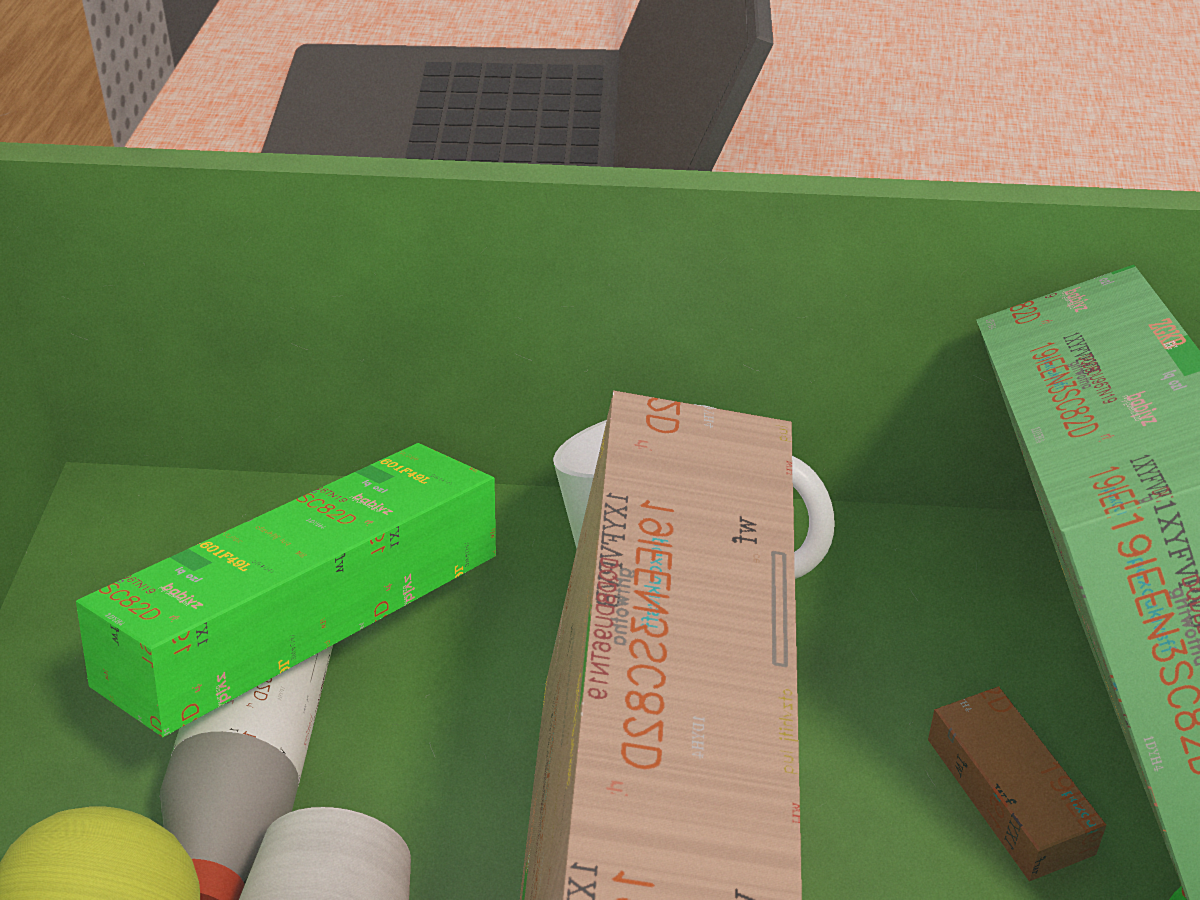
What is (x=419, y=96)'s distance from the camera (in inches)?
40.51

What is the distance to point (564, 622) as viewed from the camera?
0.632m

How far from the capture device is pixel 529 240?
2.284 feet

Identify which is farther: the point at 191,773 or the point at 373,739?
the point at 373,739

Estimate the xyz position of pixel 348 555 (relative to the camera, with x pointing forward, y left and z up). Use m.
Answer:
(0.632, 0.094, -0.039)

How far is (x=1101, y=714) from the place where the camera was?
690mm

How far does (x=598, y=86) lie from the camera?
1038mm

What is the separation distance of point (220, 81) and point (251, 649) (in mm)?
561

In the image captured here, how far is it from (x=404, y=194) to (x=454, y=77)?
0.384 meters

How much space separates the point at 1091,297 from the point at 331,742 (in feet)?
1.140

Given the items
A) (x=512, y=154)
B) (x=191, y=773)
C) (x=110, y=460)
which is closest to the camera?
(x=191, y=773)

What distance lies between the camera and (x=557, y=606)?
73.3 cm

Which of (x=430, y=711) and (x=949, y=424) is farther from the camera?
(x=949, y=424)

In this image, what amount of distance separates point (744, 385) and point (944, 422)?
0.090 metres

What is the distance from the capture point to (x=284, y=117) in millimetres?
1012

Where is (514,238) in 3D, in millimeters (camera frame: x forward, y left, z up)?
(696, 35, 87)

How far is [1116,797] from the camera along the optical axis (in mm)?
660

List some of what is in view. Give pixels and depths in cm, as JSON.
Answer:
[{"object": "box", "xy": [284, 586], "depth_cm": 61.2}]
